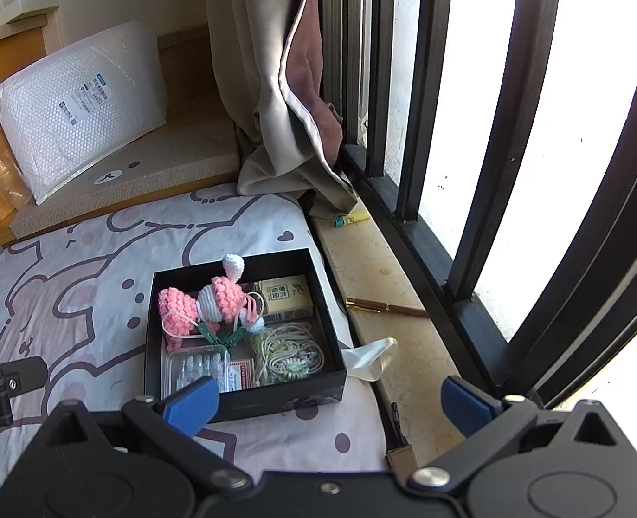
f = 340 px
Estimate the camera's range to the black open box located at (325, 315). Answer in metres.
0.369 metres
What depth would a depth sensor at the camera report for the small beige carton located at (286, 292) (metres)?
0.424 metres
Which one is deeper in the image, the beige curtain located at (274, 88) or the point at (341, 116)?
the point at (341, 116)
